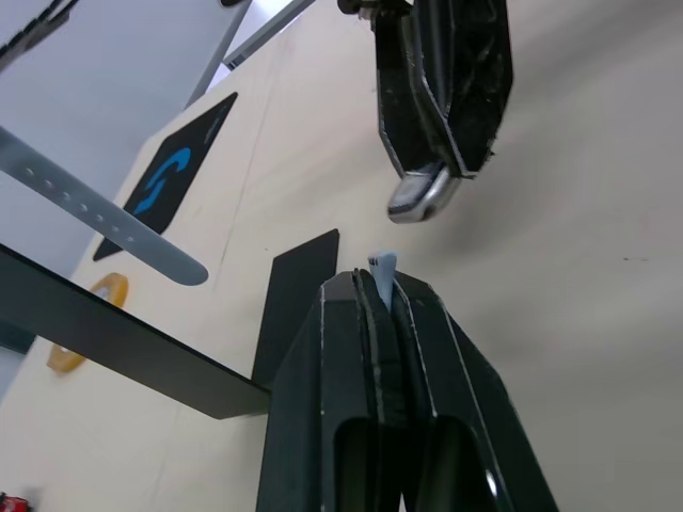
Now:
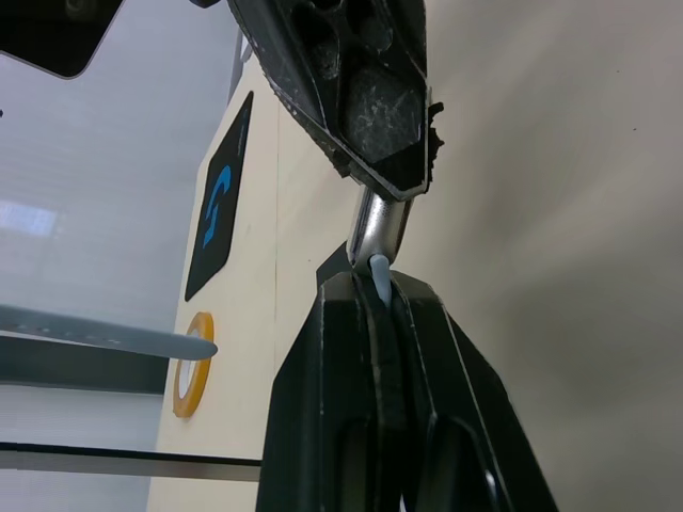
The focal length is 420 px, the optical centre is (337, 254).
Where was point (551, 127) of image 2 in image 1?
[513, 195]
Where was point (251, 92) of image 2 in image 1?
[235, 93]
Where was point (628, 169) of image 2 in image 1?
[558, 232]
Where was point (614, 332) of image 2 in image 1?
[528, 329]
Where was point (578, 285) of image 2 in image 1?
[510, 297]
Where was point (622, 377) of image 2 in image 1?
[528, 356]
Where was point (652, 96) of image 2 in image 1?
[582, 194]
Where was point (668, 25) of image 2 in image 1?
[598, 156]
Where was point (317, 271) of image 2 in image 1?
[275, 259]
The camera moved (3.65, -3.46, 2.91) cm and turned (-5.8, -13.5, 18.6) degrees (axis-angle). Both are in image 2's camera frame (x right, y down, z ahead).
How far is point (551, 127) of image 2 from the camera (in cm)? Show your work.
Same point in image 1: (513, 195)
Lens distortion: small
Without the rotation = (513, 195) rotated by (5.8, 13.5, -18.6) degrees = (608, 60)
Disparity in y = 60 - 127 = -67 px
Pixels from centre = 60 - 254 = -194 px
Depth = (focal length · move down - pixels from centre · move ahead) / disparity = (420 · (-3.46) - (-194) · 2.91) / (-67) = (-1453.2 - (-564.54)) / (-67) = -888.66 / (-67) = 13.3 cm
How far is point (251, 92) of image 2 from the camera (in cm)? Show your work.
Same point in image 1: (235, 93)
Lens distortion: small
Without the rotation = (235, 93) rotated by (5.8, 13.5, -18.6) degrees = (280, 77)
Disparity in x = 280 - 251 = 29 px
Pixels from centre = 280 - 337 = -57 px
Depth = (focal length · move right - pixels from centre · move ahead) / disparity = (420 · 3.65 - (-57) · 2.91) / 29 = (1533 - (-165.87)) / 29 = 1698.87 / 29 = 58.6 cm
